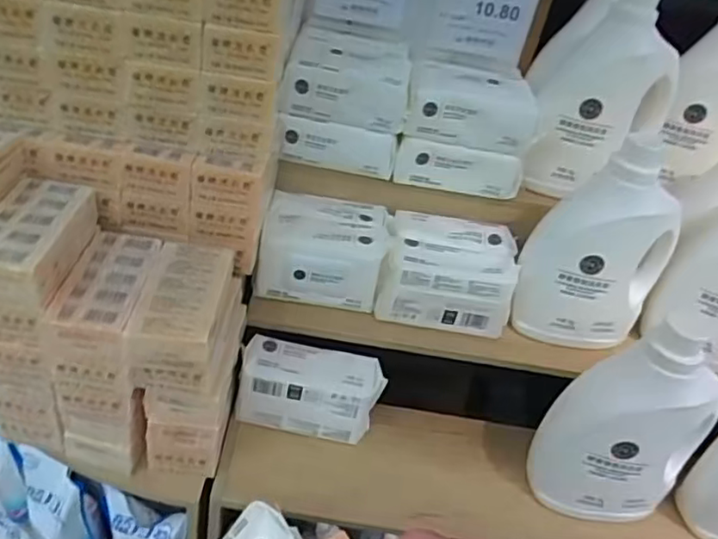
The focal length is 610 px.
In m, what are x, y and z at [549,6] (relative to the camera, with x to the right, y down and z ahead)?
(0.323, -0.448, 1.049)

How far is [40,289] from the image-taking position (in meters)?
0.622

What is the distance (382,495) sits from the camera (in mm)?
824

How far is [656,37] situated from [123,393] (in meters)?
0.915

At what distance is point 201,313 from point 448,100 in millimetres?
463

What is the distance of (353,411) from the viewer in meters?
0.834

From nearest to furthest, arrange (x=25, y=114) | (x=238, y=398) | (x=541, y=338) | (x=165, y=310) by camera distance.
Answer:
1. (x=165, y=310)
2. (x=25, y=114)
3. (x=238, y=398)
4. (x=541, y=338)

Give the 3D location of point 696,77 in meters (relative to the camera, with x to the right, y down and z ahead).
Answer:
(0.535, -0.308, 1.001)

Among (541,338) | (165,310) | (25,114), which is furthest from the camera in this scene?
(541,338)

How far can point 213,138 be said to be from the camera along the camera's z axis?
0.739 metres

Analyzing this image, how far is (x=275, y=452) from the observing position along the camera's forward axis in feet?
2.695

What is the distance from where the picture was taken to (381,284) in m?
0.891

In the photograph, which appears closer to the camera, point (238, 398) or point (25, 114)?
point (25, 114)

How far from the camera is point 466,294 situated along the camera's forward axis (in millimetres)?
874

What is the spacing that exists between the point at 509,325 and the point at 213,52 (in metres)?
0.566

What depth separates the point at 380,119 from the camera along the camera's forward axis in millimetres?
887

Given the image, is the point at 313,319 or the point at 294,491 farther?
the point at 313,319

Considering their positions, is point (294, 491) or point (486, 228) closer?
point (294, 491)

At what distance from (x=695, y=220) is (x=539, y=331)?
301mm

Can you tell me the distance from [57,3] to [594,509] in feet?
3.017

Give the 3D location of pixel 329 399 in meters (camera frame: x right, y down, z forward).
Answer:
(-0.041, 0.175, 0.826)

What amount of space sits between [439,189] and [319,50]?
27.8 centimetres

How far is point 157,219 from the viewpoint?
30.36 inches
